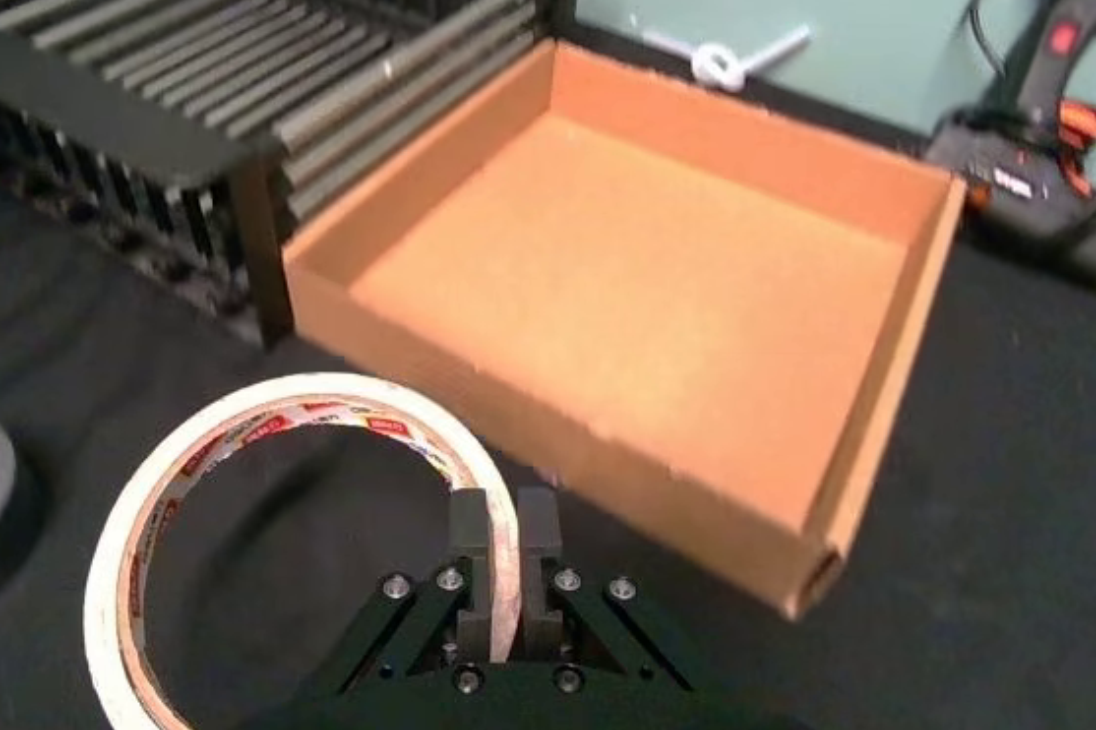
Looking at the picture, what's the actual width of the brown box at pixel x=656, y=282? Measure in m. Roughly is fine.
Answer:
Roughly 0.20 m.
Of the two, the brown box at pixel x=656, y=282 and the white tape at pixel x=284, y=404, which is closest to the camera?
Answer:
The white tape.
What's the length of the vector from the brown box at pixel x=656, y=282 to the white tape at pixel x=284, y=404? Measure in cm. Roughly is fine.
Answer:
Roughly 18 cm.
